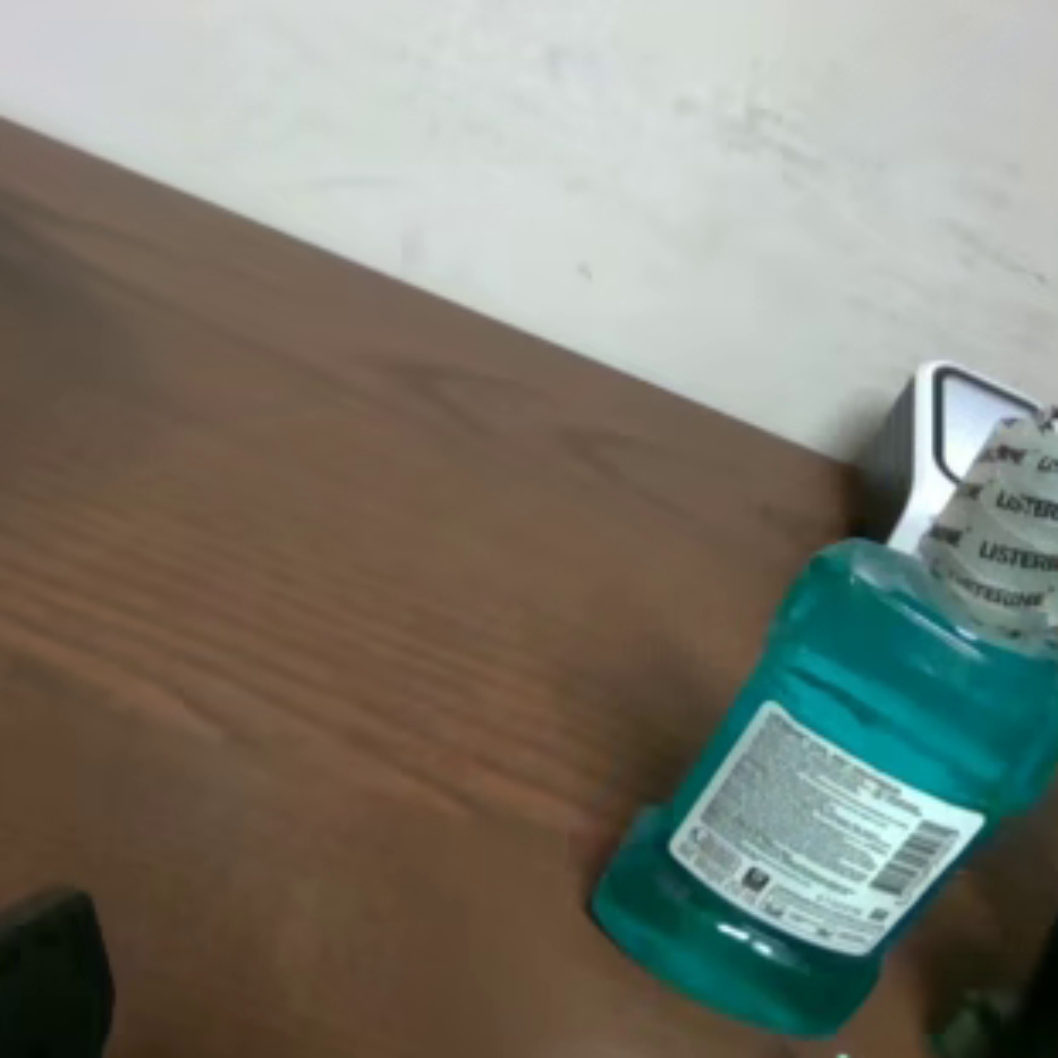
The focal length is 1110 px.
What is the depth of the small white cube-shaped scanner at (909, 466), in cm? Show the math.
Physical size ≈ 9.4 cm
Endpoints: (861, 518), (989, 381)
Apparent size = sqrt((989 - 861)^2 + (518 - 381)^2) = 187 px
Depth = focal length * physical size / apparent size = 1110 * 9.4 / 187 = 55.8 cm
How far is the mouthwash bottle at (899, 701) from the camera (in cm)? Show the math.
Physical size ≈ 7.3 cm
Endpoints: (776, 614), (1037, 798)
Apparent size = sqrt((1037 - 776)^2 + (798 - 614)^2) = 319 px
Depth = focal length * physical size / apparent size = 1110 * 7.3 / 319 = 25.4 cm
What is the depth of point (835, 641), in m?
0.244
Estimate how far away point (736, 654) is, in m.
0.444
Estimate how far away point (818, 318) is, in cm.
60.6
